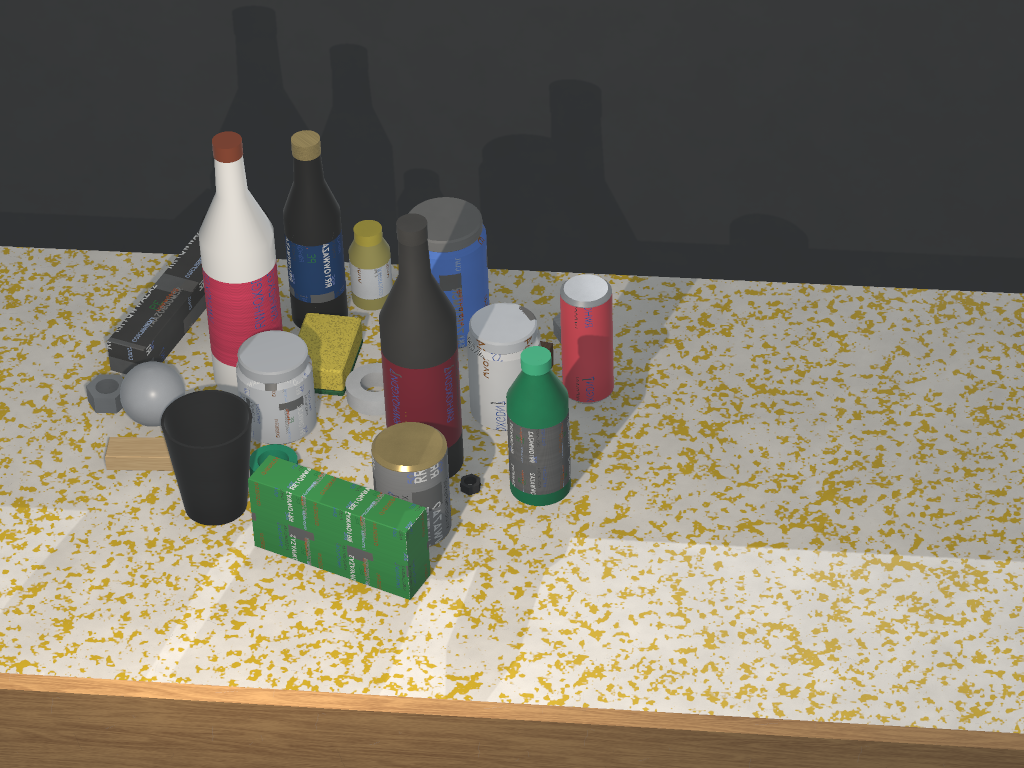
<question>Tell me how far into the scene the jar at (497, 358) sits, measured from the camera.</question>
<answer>3.67 meters</answer>
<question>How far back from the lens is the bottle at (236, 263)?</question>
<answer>3.68 meters</answer>
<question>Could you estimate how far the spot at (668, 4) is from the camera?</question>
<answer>4.05 meters</answer>
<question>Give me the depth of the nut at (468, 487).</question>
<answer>3.65 meters</answer>
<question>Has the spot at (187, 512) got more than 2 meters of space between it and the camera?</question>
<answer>yes</answer>
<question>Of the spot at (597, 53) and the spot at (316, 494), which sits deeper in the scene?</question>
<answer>the spot at (597, 53)</answer>
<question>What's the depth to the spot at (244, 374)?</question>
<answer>3.68 meters</answer>
